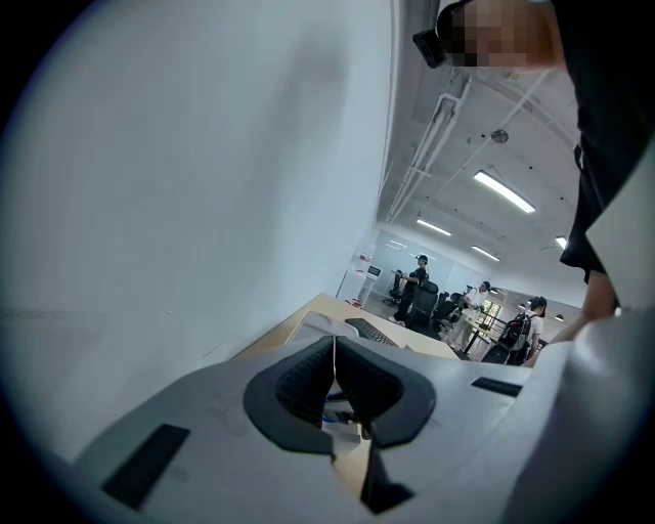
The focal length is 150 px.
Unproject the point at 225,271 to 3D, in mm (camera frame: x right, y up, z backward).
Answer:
(-171, -15, -225)

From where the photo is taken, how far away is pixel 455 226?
13.660 feet

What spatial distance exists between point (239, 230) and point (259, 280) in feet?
0.460

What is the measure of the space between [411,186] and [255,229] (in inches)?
131.16

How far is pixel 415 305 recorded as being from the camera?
214.6 centimetres

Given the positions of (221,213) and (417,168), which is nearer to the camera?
(221,213)

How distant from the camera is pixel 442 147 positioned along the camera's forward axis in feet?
6.945

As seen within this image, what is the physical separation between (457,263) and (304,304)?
539.4 centimetres

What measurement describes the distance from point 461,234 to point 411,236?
1724mm

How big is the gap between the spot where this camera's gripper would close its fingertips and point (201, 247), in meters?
0.200

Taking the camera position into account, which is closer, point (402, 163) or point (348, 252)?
point (348, 252)

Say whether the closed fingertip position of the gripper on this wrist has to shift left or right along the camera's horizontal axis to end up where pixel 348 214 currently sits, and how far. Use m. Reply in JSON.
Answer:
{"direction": "right", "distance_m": 0.102}

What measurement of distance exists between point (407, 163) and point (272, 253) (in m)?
3.632

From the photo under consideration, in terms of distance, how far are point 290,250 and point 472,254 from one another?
5.932m

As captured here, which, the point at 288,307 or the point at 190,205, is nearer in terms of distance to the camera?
the point at 190,205

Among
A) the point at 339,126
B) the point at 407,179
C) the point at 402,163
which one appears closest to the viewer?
the point at 339,126

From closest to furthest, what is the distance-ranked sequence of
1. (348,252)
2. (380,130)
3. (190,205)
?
(190,205) → (380,130) → (348,252)

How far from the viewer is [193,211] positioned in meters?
0.141

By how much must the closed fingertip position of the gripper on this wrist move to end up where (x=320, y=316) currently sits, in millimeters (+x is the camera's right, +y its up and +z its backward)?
(-42, -139, -419)

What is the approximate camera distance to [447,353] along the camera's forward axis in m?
0.732

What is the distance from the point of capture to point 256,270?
1.002 feet

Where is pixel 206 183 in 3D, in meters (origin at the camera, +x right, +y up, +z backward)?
(-0.145, 0.092, -0.141)

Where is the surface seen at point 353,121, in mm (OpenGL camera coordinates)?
(79, 481, -416)

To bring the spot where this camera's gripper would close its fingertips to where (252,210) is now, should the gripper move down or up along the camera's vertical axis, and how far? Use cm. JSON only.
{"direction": "up", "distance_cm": 13.9}

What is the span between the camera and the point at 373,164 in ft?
3.275

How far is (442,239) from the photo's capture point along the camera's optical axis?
4289 millimetres

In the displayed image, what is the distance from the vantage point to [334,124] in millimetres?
328
